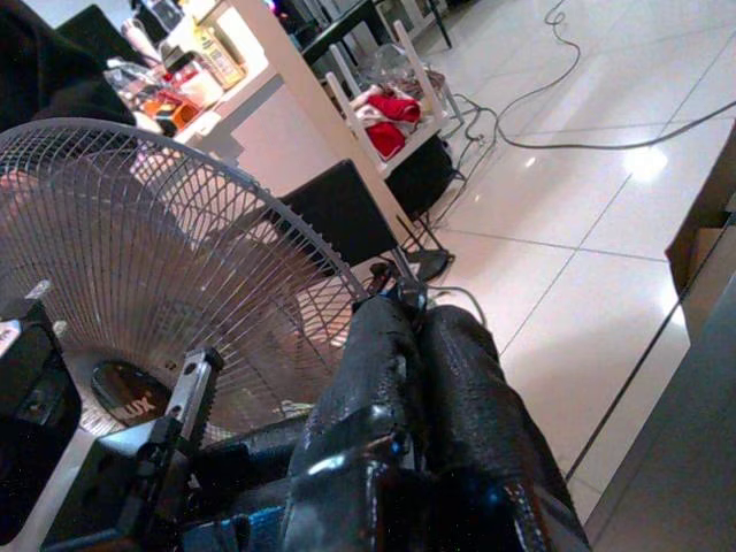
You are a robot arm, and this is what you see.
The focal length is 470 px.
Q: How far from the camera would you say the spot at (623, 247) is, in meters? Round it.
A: 1.05 meters
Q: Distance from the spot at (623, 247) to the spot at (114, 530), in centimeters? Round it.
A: 114 centimeters
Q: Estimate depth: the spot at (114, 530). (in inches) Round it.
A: 4 inches
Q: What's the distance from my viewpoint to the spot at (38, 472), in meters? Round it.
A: 0.11 meters
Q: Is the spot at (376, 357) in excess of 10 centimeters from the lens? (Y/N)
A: N
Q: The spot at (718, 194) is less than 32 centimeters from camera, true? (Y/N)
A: N
